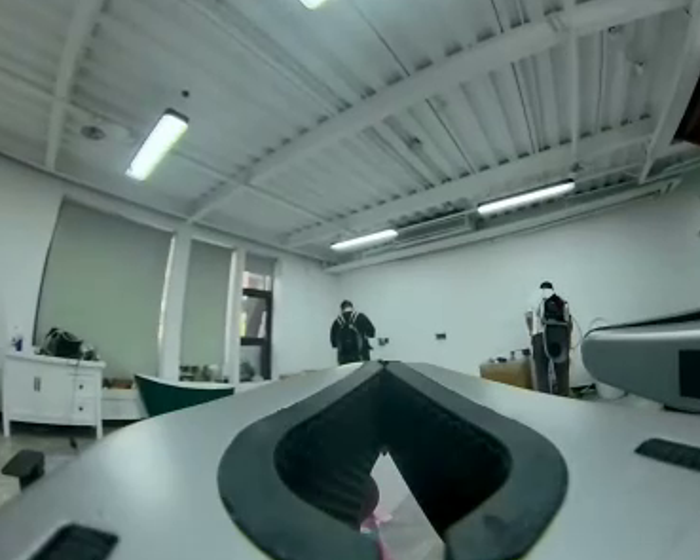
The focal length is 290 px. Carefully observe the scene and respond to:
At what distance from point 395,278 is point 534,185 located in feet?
9.568

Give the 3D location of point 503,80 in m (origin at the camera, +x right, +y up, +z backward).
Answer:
(1.183, 1.506, -1.667)

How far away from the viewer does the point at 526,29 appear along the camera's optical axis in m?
1.155

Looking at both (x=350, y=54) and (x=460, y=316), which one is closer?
(x=350, y=54)

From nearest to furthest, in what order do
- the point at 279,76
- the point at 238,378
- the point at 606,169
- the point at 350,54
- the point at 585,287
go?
the point at 350,54 < the point at 279,76 < the point at 606,169 < the point at 585,287 < the point at 238,378

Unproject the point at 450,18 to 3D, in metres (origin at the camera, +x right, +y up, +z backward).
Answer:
(0.591, 1.572, -1.213)

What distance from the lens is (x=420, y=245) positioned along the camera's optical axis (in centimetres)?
472.1

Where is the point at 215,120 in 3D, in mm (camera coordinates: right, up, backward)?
(-1218, 1334, -2152)

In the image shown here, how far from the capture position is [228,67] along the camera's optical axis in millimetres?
1597

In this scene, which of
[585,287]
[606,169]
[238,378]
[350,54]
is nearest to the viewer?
[350,54]

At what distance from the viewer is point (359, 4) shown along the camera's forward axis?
3.848ft

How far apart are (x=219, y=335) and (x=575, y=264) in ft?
17.995

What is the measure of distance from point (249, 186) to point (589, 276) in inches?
185.78

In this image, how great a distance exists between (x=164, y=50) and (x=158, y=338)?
3472mm

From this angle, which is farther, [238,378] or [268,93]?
[238,378]

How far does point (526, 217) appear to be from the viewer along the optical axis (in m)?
3.770

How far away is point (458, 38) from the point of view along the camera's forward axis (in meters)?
1.362

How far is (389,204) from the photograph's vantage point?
3798 mm

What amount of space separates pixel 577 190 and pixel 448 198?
212.4 centimetres

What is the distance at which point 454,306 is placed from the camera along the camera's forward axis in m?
4.655

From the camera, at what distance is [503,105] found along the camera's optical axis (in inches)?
75.75

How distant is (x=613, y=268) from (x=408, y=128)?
3.634 metres

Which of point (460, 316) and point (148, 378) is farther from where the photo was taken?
point (460, 316)
